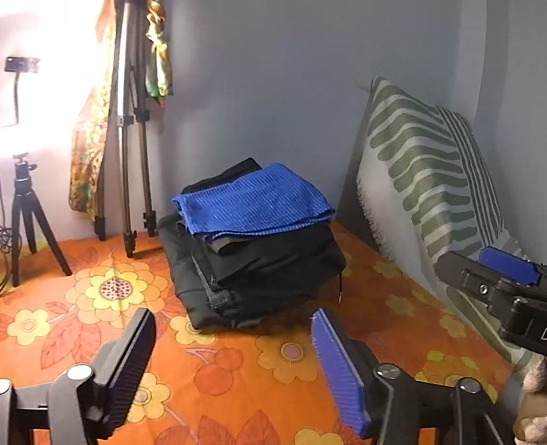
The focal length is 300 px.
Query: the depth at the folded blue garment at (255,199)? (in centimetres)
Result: 47.1
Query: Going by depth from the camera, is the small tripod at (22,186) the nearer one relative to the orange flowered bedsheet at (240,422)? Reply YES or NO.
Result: NO
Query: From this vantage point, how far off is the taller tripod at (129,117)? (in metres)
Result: 0.416
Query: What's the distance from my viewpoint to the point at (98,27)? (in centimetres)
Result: 34.5
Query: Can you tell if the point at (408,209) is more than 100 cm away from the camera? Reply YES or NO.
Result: NO
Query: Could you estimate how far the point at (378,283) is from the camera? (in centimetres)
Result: 58.8
